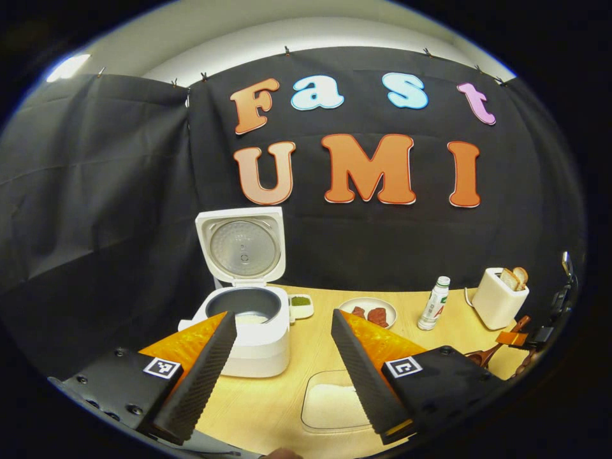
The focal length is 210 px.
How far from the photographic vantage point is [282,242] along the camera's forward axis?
0.544 m

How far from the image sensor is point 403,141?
0.639m

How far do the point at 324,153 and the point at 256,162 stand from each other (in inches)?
13.29

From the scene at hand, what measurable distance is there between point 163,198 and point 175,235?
22.6 centimetres

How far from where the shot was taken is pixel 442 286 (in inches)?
18.02

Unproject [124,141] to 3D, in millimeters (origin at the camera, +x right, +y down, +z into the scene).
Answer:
(-807, -472, 566)

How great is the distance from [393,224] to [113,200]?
44.81 inches

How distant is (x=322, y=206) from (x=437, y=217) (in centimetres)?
47.0

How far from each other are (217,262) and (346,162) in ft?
2.035

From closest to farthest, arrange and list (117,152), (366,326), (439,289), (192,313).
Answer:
1. (366,326)
2. (439,289)
3. (117,152)
4. (192,313)

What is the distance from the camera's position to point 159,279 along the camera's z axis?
756mm

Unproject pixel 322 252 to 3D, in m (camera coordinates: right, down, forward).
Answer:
(0.073, 0.117, 0.897)

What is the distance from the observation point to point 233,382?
332mm

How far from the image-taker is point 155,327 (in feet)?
2.209

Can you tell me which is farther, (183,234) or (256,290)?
(183,234)

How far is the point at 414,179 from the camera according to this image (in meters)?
0.663

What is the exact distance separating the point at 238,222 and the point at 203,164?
0.763m

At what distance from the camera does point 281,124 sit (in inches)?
31.81

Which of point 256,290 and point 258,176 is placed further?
point 258,176

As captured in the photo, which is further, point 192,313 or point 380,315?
point 192,313

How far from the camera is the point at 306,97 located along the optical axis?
2.393 feet

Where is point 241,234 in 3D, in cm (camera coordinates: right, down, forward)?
(-17.3, 1.4, 52.8)

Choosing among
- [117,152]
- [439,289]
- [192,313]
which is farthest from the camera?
[192,313]
